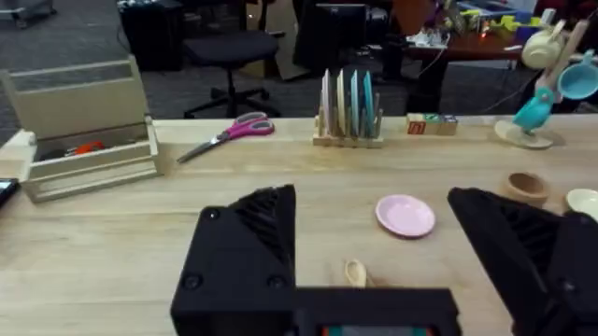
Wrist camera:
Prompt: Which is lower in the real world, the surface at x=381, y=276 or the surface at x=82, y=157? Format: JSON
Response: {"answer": "surface at x=381, y=276"}

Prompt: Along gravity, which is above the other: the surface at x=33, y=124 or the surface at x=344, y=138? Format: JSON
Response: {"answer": "surface at x=33, y=124"}

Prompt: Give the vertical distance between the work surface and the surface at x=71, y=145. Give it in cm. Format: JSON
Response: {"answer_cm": 2.5}

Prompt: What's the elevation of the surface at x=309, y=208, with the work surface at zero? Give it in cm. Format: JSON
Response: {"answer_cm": 0.0}

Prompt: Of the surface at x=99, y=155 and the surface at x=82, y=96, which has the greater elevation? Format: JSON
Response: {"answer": "surface at x=82, y=96"}

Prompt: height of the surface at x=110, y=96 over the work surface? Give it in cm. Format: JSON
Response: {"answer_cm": 9.6}

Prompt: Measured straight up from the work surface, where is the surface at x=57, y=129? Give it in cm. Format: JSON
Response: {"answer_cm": 5.5}

